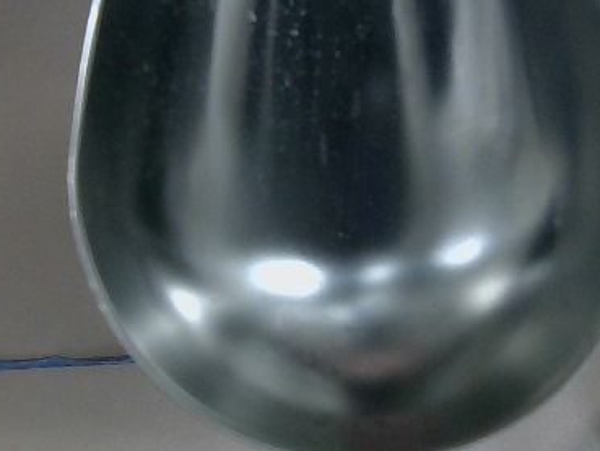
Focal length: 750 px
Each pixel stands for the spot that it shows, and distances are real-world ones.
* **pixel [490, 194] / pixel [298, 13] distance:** 47 mm
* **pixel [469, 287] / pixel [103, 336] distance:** 342 mm
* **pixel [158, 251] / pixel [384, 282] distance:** 40 mm
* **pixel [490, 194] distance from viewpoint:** 132 mm
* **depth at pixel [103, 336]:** 435 mm
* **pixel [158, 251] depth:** 133 mm
